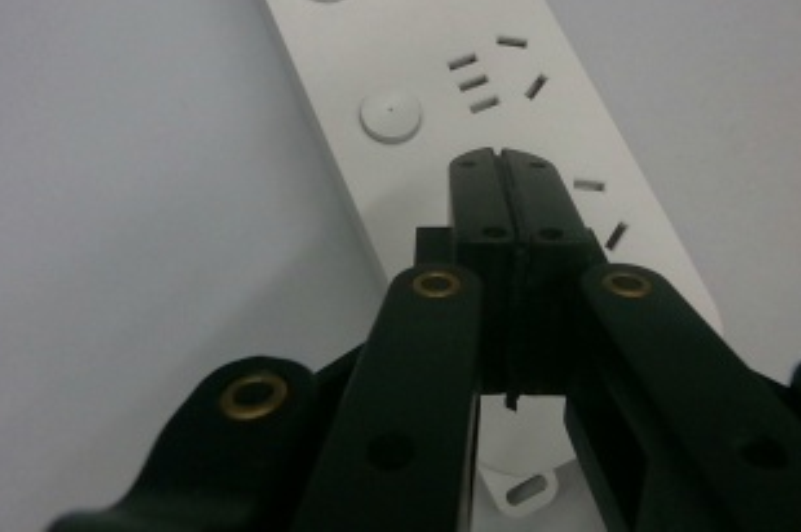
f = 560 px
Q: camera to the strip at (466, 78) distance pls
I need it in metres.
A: Roughly 0.139 m from the viewpoint.
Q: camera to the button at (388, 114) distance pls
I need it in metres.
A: Roughly 0.133 m from the viewpoint.
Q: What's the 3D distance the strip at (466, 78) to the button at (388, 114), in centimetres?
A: About 2.2 cm apart.
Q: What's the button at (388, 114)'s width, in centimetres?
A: roughly 1.4 cm
